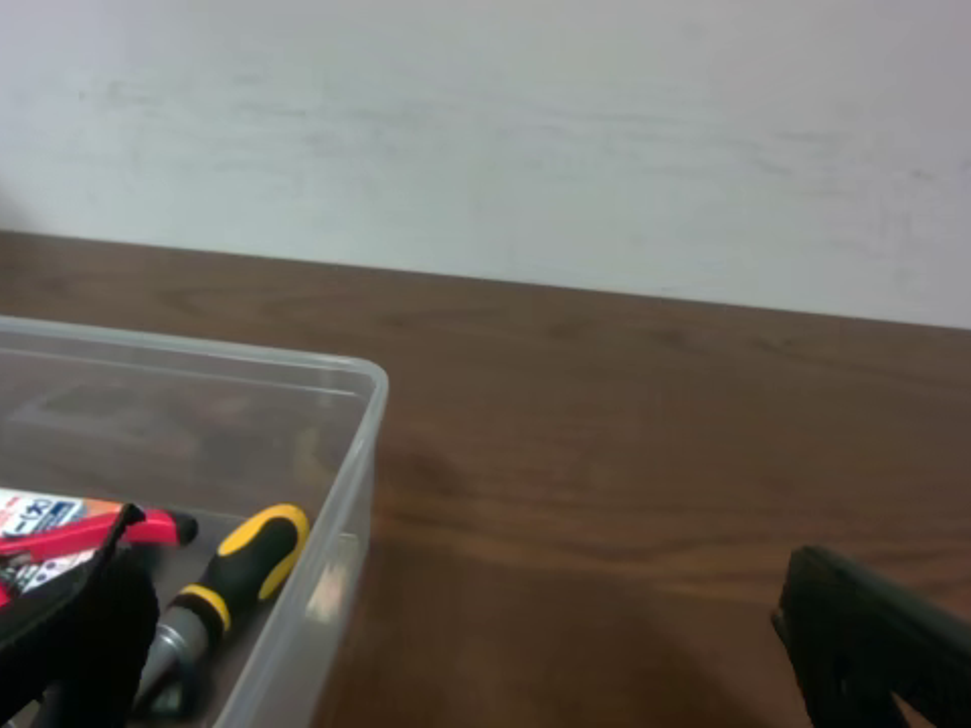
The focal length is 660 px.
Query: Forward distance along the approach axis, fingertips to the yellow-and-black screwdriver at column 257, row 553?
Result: 15.0 centimetres
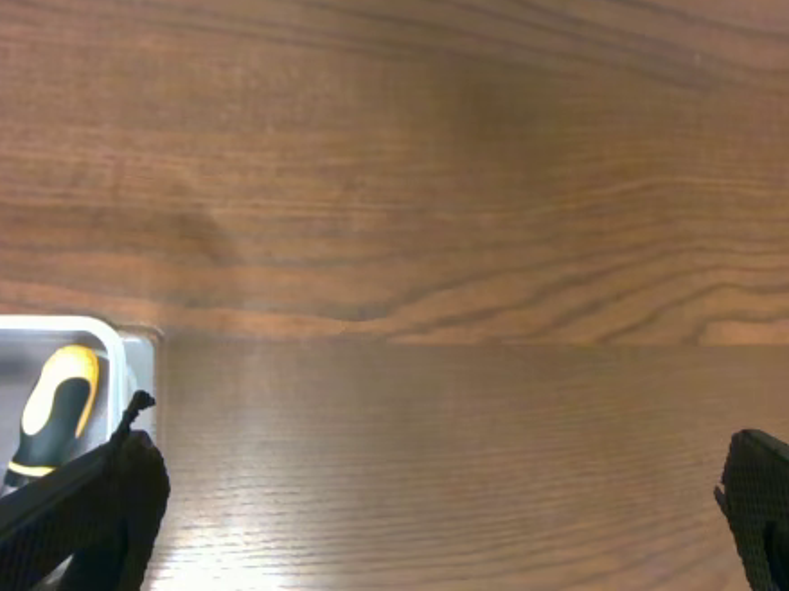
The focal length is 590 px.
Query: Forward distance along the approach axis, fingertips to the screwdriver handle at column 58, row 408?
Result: 17.4 centimetres
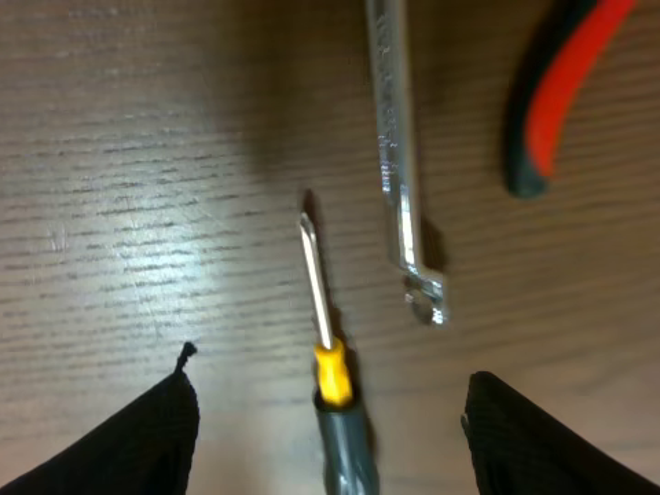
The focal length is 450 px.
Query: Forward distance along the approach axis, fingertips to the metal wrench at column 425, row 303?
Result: 5.8 centimetres
